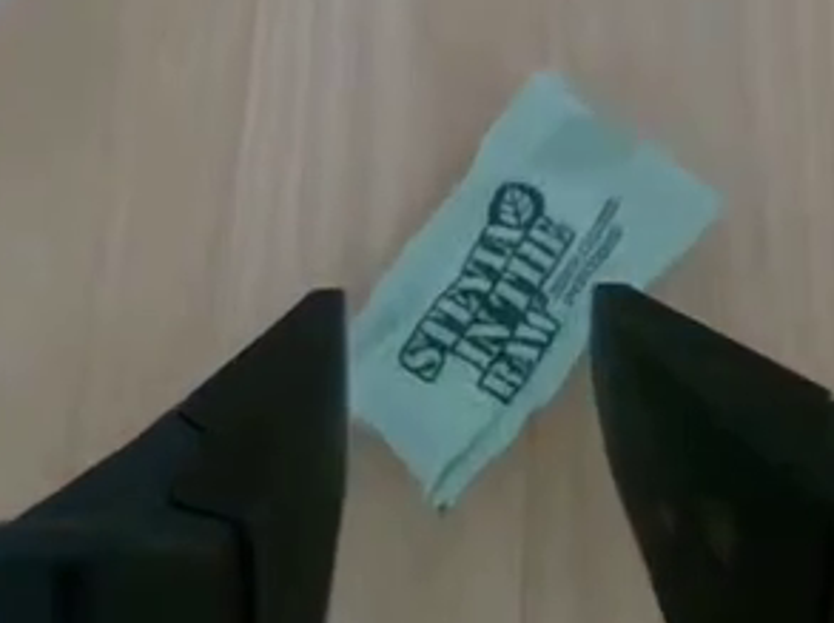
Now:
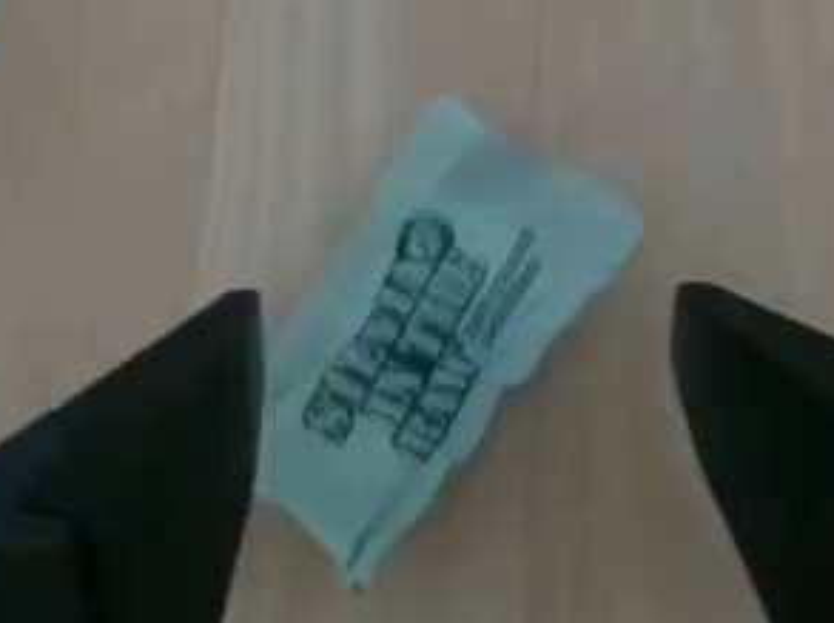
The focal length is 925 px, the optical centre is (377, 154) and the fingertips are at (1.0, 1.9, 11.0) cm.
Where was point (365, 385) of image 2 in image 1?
[457, 333]
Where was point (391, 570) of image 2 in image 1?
[476, 495]
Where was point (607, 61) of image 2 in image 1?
[617, 34]
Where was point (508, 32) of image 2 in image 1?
[529, 4]
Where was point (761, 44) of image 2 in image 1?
[749, 23]
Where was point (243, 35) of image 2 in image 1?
[279, 1]
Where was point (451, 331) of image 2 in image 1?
[538, 290]
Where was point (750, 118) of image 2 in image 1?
[741, 89]
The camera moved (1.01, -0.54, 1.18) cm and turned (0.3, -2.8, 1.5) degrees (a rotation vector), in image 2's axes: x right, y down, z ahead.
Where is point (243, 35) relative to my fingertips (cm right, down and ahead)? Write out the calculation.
In image 1: (279, 1)
Lens distortion: small
With the camera's turn undone = (279, 1) rotated by (-0.3, 2.8, -1.5) degrees = (321, 9)
Shift in x = 321 - 243 = 78 px
Pixels from centre = 321 - 377 = -56 px
Depth = (focal length × move right - pixels from centre × move ahead) / shift = (925 × 1.01 - (-56) × 1.18) / 78 = (934.25 - (-66.08)) / 78 = 1000.33 / 78 = 12.8 cm
Right of the camera = (x - centre x) × depth / focal length = (243 - 377) × 12.8 / 925 = -1.9 cm
Down from the camera = (y - centre y) × depth / focal length = (35 - 154) × 12.8 / 925 = -1.6 cm
Offset = (right, down, depth) - fingertips = (-1.9, -1.6, 12.8) - (1.0, 1.9, 11.0) = (-2.9, -3.5, 1.8) cm
Would closing now pinch that exact spot? no
